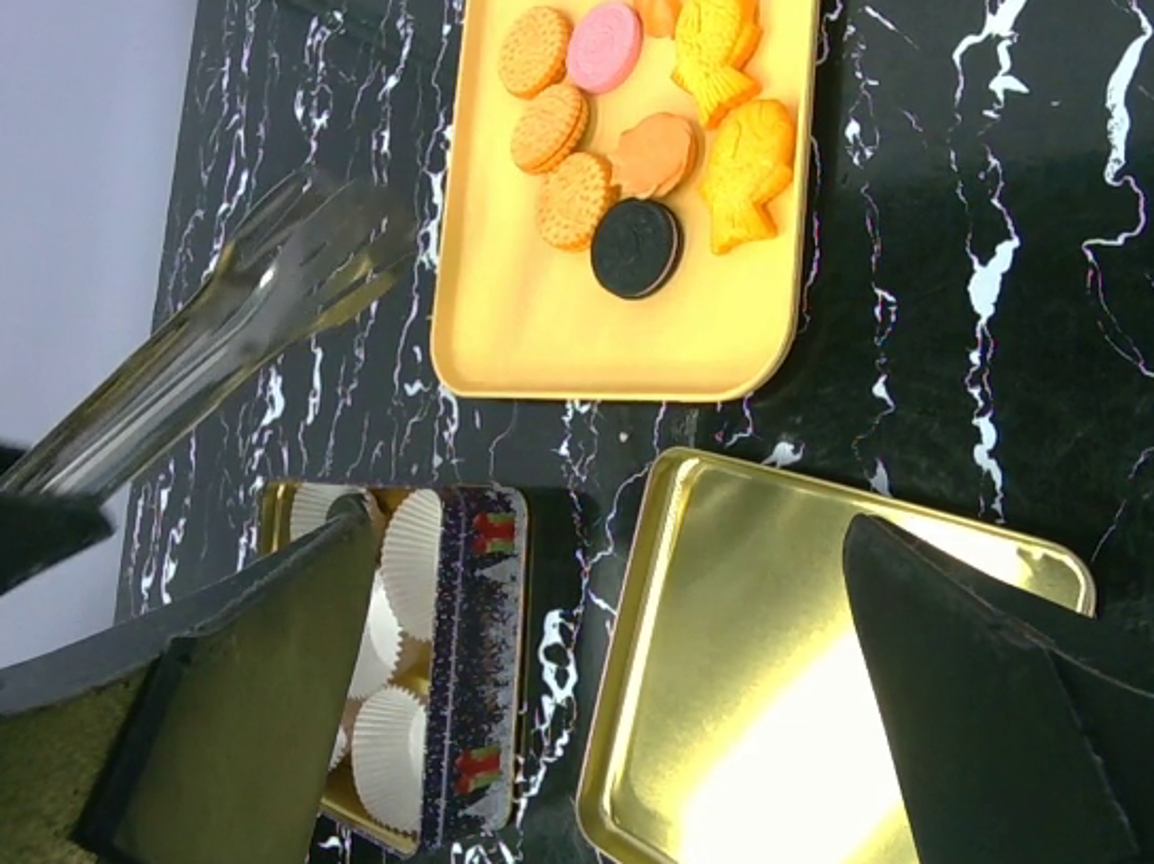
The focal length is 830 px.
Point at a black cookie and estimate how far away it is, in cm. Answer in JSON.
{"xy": [638, 240], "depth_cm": 37.5}
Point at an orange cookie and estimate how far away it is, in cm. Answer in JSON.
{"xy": [534, 45], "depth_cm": 43.2}
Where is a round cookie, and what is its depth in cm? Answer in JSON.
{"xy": [553, 123], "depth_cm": 41.2}
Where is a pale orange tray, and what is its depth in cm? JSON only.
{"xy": [526, 320], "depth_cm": 43.1}
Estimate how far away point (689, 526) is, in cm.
35.5
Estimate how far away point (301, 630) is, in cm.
11.5
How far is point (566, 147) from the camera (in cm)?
40.8
